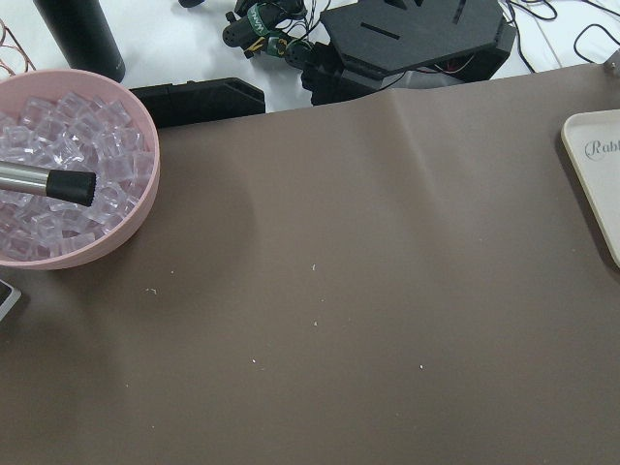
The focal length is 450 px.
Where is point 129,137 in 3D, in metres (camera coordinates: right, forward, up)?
(-0.181, 0.450, 0.098)

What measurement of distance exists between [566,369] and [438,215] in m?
0.205

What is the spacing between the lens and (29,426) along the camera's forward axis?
40.3cm

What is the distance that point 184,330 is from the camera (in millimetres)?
444

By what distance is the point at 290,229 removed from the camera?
1.615ft

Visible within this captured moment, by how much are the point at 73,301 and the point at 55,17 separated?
1.157 feet

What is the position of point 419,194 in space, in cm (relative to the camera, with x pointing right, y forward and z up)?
(12.6, 52.1, 4.7)

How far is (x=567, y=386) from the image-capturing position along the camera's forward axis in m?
0.455

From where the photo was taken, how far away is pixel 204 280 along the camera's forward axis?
464 millimetres

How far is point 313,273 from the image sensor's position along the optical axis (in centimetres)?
47.6

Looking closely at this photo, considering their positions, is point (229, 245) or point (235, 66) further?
point (235, 66)

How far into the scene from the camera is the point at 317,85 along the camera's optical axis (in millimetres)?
612

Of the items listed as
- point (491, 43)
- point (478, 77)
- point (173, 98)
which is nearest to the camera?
point (173, 98)

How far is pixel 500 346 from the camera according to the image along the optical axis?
464mm

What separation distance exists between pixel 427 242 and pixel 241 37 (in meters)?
0.394

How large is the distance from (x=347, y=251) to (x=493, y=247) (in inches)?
6.51

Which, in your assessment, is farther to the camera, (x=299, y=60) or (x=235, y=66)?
(x=235, y=66)

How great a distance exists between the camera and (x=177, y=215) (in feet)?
1.599

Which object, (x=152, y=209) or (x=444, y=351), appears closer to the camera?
(x=444, y=351)

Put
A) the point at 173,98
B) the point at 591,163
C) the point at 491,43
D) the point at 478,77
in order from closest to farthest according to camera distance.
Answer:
the point at 173,98
the point at 591,163
the point at 491,43
the point at 478,77

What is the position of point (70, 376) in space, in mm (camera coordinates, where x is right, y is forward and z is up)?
(-225, 421, -132)

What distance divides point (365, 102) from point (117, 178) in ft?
0.998

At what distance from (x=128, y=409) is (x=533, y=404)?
390mm
